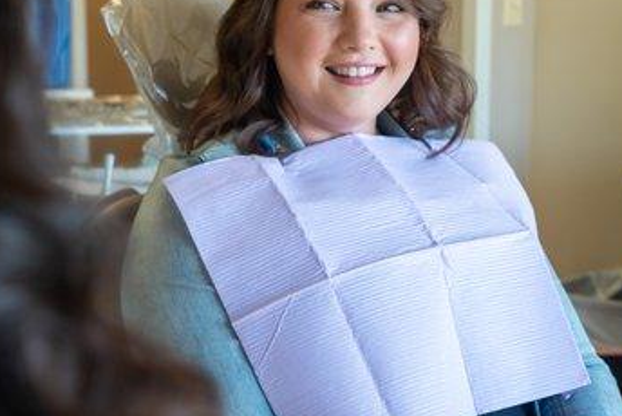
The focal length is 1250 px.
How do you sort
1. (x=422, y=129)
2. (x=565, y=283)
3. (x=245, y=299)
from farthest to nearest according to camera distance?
(x=565, y=283) > (x=422, y=129) > (x=245, y=299)

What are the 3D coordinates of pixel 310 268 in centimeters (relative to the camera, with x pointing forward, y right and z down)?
(152, 0, 7)

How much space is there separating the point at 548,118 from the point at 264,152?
6.13 ft

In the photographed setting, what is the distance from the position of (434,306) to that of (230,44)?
487 mm

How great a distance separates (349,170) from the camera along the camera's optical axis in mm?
1656

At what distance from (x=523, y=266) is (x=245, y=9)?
1.74ft

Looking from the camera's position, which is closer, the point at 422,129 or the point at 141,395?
the point at 141,395

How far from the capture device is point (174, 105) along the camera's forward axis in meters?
1.85

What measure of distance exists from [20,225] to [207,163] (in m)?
1.16

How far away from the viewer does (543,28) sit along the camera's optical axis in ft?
11.1

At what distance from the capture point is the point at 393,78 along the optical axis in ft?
5.73

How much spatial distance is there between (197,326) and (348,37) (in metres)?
0.47

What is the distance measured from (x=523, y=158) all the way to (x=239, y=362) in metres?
2.11

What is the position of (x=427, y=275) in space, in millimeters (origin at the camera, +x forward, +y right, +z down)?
(1555, 146, 85)

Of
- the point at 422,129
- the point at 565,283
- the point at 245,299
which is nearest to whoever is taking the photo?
the point at 245,299

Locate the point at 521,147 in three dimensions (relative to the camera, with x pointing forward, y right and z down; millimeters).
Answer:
(3444, 583, -168)

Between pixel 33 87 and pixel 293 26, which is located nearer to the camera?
pixel 33 87

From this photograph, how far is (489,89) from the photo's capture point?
3189 millimetres

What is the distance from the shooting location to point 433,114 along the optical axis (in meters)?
1.82

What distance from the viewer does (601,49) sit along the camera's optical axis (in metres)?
3.25

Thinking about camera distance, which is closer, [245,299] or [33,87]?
[33,87]

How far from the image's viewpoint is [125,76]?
5.87 meters

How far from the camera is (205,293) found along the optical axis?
1.50 metres
